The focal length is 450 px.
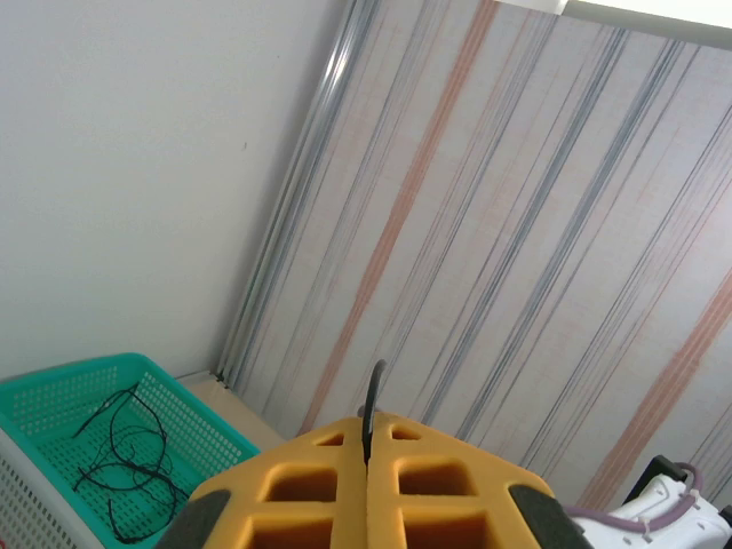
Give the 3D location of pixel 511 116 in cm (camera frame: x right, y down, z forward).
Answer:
(25.8, -26.7, 76.2)

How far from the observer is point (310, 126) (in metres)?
0.937

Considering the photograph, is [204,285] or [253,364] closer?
[204,285]

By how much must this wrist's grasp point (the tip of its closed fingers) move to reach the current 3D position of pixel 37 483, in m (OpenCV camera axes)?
(-0.396, 0.223, 0.443)

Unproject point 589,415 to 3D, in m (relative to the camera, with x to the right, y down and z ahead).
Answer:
(0.373, 0.235, 0.722)

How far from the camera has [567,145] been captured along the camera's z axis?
722mm

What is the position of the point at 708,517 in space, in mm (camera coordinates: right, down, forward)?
(301, 213, 384)

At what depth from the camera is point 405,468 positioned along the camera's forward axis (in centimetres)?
7.1

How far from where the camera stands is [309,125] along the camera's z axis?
0.936 metres

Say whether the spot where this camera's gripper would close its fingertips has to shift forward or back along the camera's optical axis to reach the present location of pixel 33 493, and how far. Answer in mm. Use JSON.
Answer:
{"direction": "forward", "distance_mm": 441}

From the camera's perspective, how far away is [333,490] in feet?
0.235

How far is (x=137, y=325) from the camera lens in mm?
892

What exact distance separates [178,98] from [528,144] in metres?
0.590

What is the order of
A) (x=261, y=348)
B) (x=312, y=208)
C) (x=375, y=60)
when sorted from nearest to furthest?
(x=375, y=60), (x=312, y=208), (x=261, y=348)

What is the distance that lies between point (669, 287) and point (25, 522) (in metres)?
0.921

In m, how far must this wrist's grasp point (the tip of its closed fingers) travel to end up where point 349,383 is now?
0.873

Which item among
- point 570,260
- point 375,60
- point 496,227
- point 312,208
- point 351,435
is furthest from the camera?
point 312,208

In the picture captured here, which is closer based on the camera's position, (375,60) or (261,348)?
(375,60)

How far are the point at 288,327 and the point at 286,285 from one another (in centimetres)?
9.6

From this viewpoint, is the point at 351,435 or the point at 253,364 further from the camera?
the point at 253,364

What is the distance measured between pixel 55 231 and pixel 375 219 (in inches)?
21.54

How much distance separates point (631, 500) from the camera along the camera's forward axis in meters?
0.401

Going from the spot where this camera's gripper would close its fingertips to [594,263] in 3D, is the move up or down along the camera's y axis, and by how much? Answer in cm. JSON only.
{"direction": "up", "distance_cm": 4.7}

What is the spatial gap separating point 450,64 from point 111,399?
874mm

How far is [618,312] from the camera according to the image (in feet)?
2.290

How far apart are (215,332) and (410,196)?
0.594 meters

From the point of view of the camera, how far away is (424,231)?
85.0 centimetres
